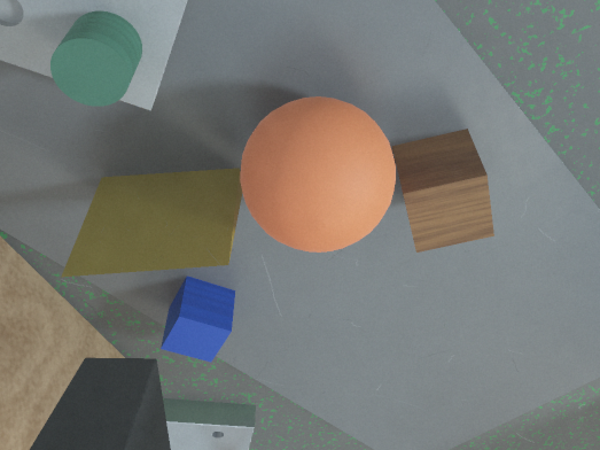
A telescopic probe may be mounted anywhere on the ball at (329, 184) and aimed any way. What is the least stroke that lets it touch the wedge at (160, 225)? 8 millimeters
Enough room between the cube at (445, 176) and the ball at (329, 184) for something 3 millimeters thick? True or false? True
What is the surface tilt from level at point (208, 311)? 90 degrees
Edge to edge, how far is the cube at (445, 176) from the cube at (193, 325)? 95 millimeters
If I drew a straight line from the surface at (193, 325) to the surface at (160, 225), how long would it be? 68 millimeters
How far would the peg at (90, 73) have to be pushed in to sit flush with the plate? 21 millimeters
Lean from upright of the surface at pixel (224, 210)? 0 degrees
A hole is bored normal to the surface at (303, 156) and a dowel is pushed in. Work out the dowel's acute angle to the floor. 40 degrees
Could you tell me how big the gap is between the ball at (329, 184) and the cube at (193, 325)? 71 millimeters
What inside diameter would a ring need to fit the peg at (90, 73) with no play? 23 millimeters
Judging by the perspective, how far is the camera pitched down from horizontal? 49 degrees
